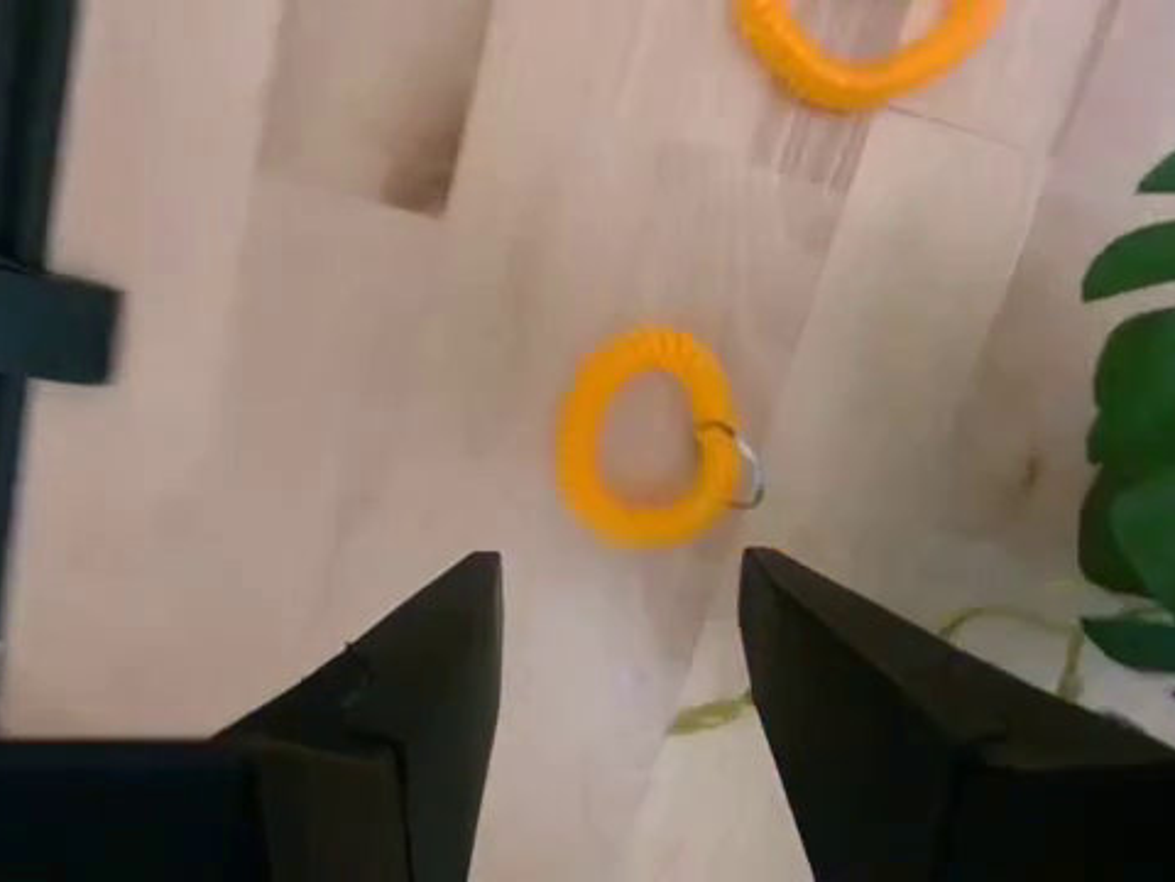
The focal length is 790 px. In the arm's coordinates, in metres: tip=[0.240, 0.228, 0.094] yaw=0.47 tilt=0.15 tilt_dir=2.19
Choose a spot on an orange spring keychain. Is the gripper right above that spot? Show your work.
Orange spring keychain: pixel (647, 351)
Going straight down, the gripper lands at: (588, 435)
Error right in the image ≈ 0.014 m
Error up in the image ≈ 0.022 m
Image right, in the arm's axes = (cos(yaw), sin(yaw)) = (cos(0.47), sin(0.47)) = (0.892, 0.453)
Image up, in the arm's axes = (-sin(yaw), cos(yaw)) = (-0.453, 0.892)
Move = error right × image right + error up × image up = 0.014 × (0.892, 0.453) + 0.022 × (-0.453, 0.892) = (0.003, 0.026) m
Target = tip + move = (0.240, 0.228) + (0.003, 0.026) = (0.243, 0.254) m
Distance to move = √(0.003² + 0.026²) = 0.026 m
Lined up (within 0.02 m)? 0.026 ≥ 0.02, so no
